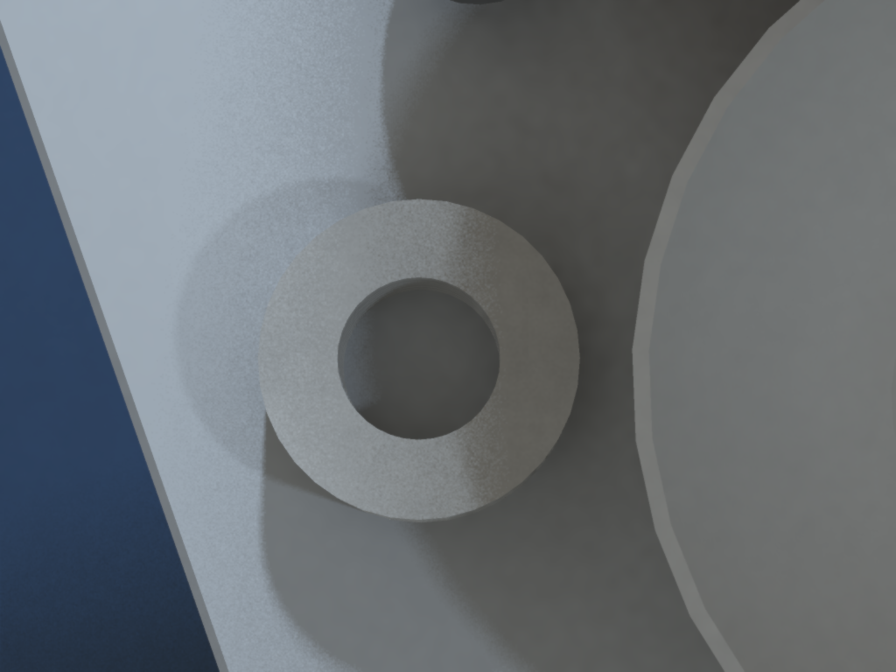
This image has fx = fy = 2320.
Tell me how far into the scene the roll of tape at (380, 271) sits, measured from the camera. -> 18.0 inches
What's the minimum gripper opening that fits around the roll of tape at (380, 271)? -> 2.5 inches
